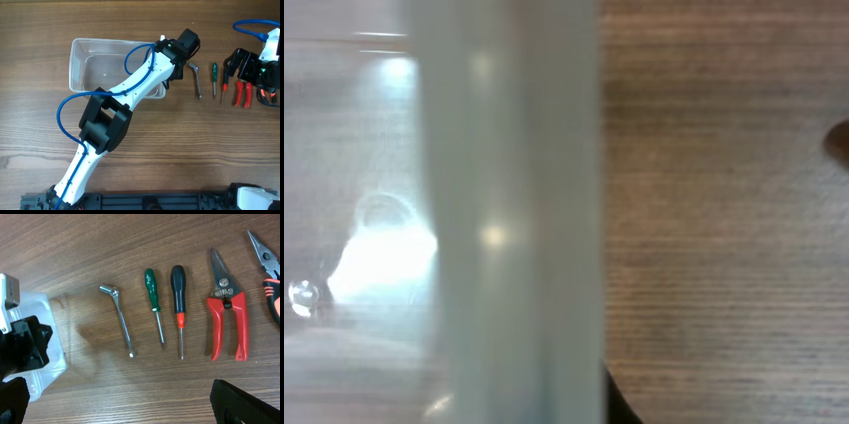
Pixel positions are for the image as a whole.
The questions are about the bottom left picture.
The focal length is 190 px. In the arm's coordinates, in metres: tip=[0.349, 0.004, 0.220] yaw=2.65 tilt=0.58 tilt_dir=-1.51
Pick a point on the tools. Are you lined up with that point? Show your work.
Tools: at (178, 287)
Where the gripper would land: (164, 347)
Gap right in the picture ≈ 0.023 m
Gap up in the picture ≈ 0.094 m
Picture right, in the arm's axes = (cos(yaw), sin(yaw)) = (cos(2.65), sin(2.65)) = (-0.882, 0.472)
Picture up, in the arm's axes = (-sin(yaw), cos(yaw)) = (-0.472, -0.882)
Move = gap right × picture right + gap up × picture up = 0.023 × (-0.882, 0.472) + 0.094 × (-0.472, -0.882) = (-0.065, -0.072) m
New position = tip + move = (0.349, 0.004) + (-0.065, -0.072) = (0.284, -0.068) m
Length of the move = √((-0.065)² + (-0.072)²) = 0.097 m
Lined up (within 0.02 m)? 0.097 ≥ 0.02, so no
